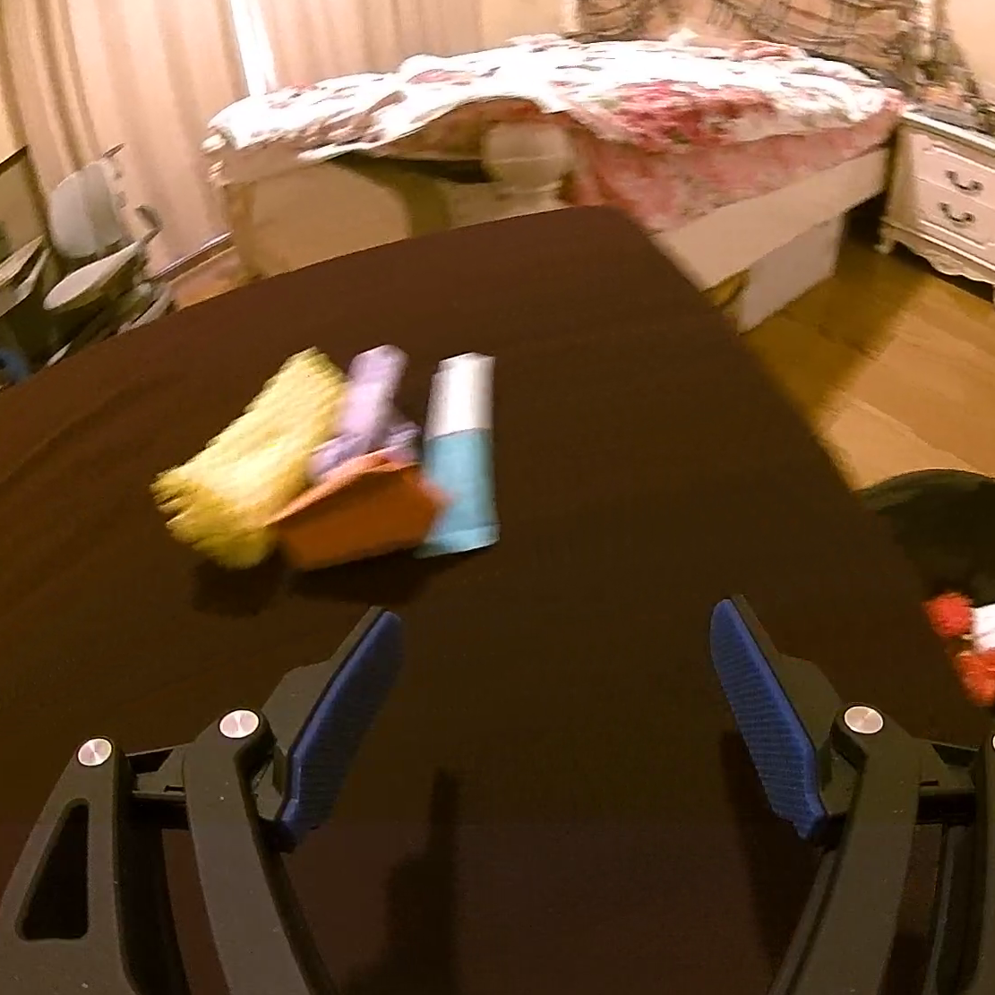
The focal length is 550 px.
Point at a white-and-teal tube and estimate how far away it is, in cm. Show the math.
Position in the image: (463, 454)
Opposite edges: (422, 453), (492, 458)
Apparent size = sqrt((492 - 422)**2 + (458 - 453)**2) = 70 px
Real size ~ 2.7 cm
Distance from the camera = focal length * real size / apparent size = 550 * 2.7 / 70 = 21.2 cm
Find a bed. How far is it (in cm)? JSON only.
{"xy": [638, 96], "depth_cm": 61.9}
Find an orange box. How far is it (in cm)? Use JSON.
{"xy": [360, 521], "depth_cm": 16.7}
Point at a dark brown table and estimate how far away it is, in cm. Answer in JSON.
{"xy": [548, 427], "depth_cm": 21.2}
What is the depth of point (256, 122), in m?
1.136
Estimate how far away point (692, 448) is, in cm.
19.7
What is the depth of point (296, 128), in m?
0.827
